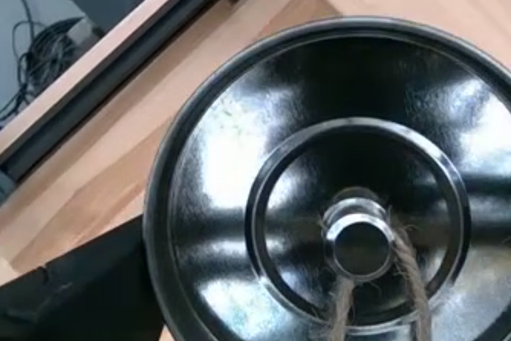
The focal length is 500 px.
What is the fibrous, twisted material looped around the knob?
Twine or rope
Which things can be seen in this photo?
A shiny round lid with a knob, some twine, a wooden surface and some dark cables.
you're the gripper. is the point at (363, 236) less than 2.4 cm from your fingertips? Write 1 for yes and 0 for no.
0
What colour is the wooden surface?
The wooden surface is light brown.
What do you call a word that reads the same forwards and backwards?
A palindrome
